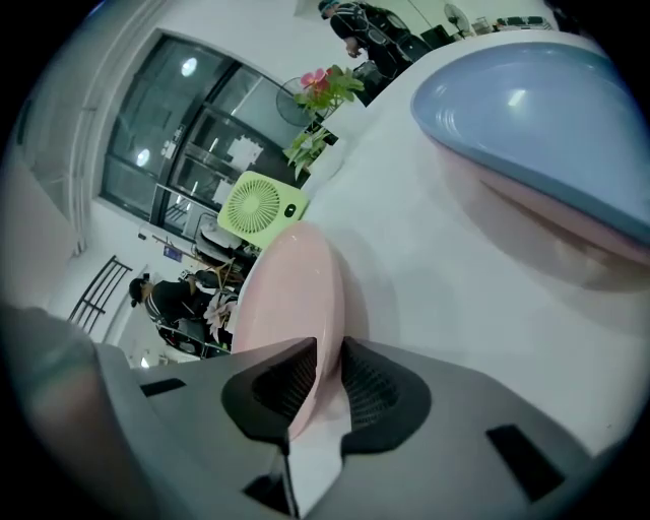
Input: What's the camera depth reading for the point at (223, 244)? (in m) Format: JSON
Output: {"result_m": 2.68}
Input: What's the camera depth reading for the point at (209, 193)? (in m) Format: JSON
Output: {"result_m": 2.57}
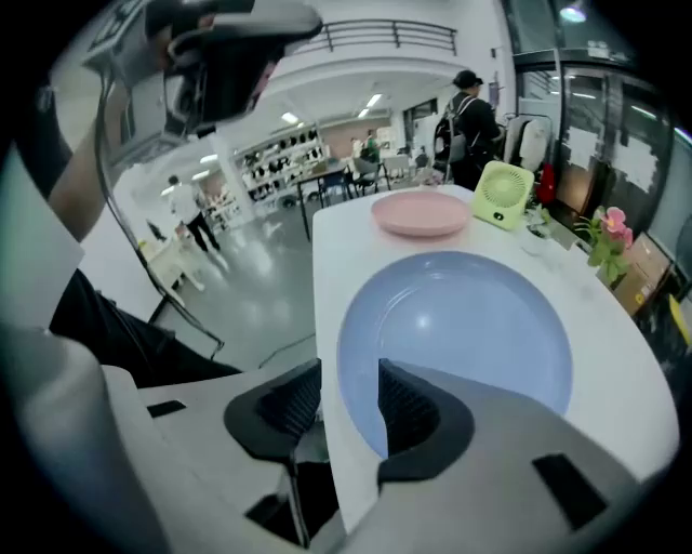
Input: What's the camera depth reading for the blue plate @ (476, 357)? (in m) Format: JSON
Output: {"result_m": 0.16}
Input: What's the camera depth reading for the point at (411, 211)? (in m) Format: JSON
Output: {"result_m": 0.42}
